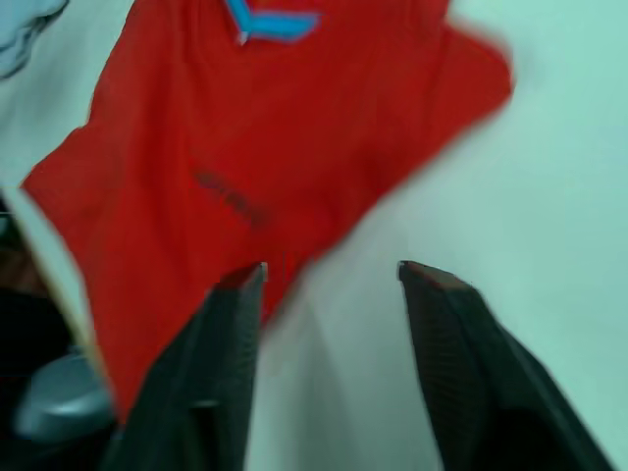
* **straight-line distance the surface at (35, 70) to the surface at (51, 250) (centimetres):** 29.4
* **closer: the surface at (51, 250) or the surface at (300, 411):** surface at (300, 411)
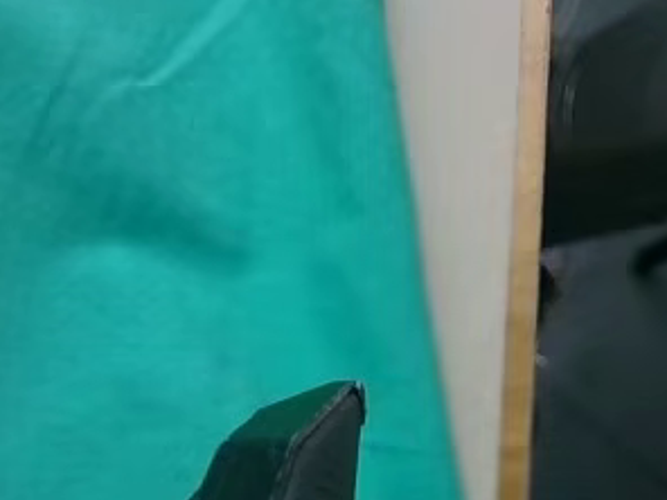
* **straight-line distance the surface at (523, 332) to the surface at (28, 120) (centimetres):** 8.8
